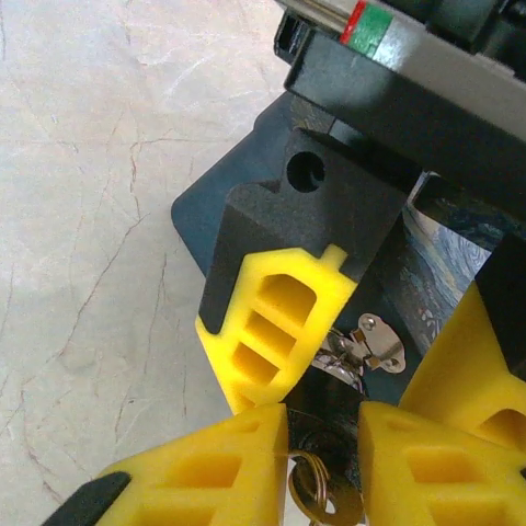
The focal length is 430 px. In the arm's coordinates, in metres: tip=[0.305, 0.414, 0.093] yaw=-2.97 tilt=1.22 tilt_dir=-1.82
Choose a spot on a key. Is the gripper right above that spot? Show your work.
Key: pixel (322, 499)
Where the gripper would land: (323, 426)
Error right in the picture: about 0.007 m
Error up in the picture: about -0.012 m
Picture right, in the arm's axes = (cos(yaw), sin(yaw)) = (cos(-2.97), sin(-2.97)) = (-0.985, -0.171)
Picture up, in the arm's axes = (-sin(yaw), cos(yaw)) = (0.171, -0.985)
Move = error right * picture right + error up * picture up = 0.007 * (-0.985, -0.171) + (-0.012) * (0.171, -0.985) = (-0.009, 0.011) m
Goal = tip + move = (0.305, 0.414) + (-0.009, 0.011) = (0.296, 0.425) m
Length of the move = sqrt((-0.009)^2 + 0.011^2) = 0.014 m
Lined up (within 0.02 m)? 0.014 < 0.02, so yes
